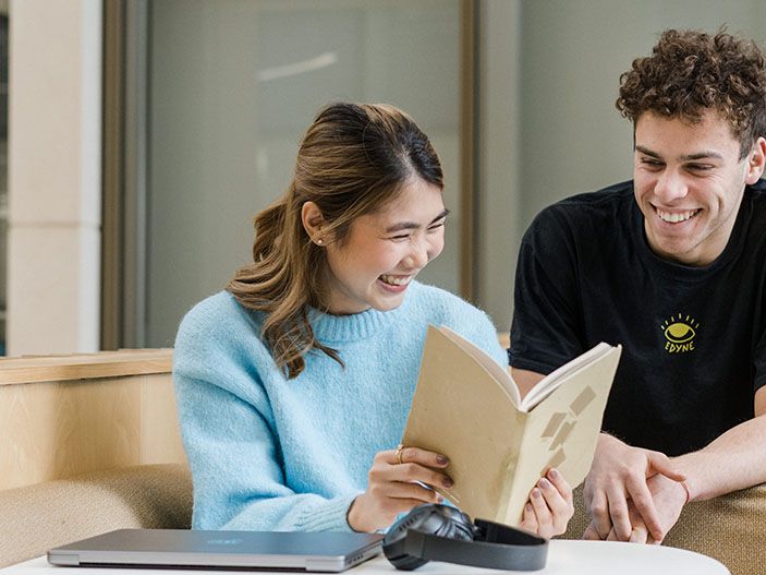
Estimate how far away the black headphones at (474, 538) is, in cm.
162.4
